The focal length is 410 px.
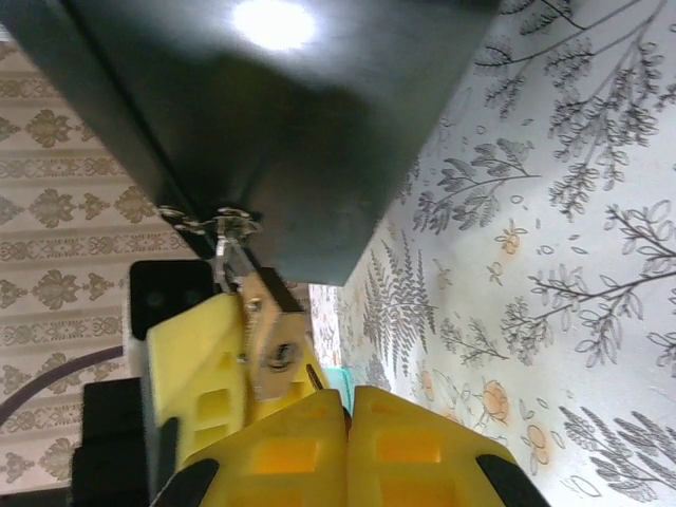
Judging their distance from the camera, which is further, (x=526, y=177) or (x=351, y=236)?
(x=351, y=236)

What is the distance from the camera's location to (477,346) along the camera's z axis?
0.187m

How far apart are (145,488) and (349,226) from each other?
12.2 cm

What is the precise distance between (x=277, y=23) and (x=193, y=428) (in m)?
0.109

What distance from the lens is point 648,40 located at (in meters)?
0.099

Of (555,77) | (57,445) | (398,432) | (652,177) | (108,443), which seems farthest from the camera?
(57,445)

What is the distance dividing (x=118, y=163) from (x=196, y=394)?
0.071 m

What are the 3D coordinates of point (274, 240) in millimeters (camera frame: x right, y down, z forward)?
(-28, -5, 173)

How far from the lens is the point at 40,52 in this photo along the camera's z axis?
0.081 m

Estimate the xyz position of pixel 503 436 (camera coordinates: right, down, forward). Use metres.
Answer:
(0.068, 0.077, 0.173)

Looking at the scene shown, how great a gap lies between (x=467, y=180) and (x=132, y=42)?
0.144 metres

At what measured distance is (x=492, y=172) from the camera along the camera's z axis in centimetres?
16.5

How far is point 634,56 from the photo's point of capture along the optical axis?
4.05 inches

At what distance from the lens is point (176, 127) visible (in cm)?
10.4

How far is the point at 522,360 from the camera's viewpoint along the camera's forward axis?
0.157 meters

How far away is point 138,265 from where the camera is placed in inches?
7.95

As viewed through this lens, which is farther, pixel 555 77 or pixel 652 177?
pixel 555 77
